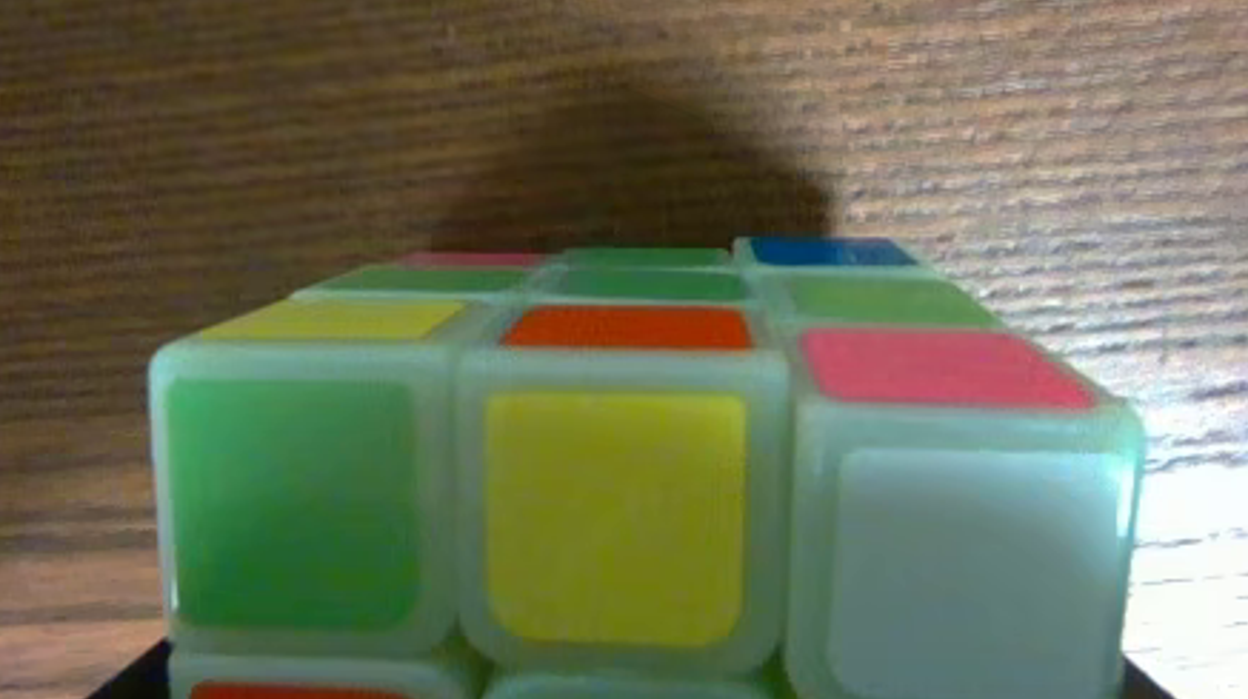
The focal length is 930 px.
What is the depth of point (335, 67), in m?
0.109
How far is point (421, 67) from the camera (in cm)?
10.9
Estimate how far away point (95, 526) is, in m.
0.117
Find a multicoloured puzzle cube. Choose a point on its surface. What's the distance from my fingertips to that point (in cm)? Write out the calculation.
Where the fingertips would meet: at (603, 573), depth ≈ 9.5 cm
Multicoloured puzzle cube: at (649, 497), depth ≈ 5.7 cm
Ahead = object depth - fingertip depth = 5.7 - 9.5 = -3.8 cm
Right of the fingertips ≈ 0.3 cm
Down from the fingertips ≈ -1.8 cm
Total distance = √(ahead² + right² + down²) = √((-3.8)² + 0.3² + (-1.8)²) = 4.2 cm
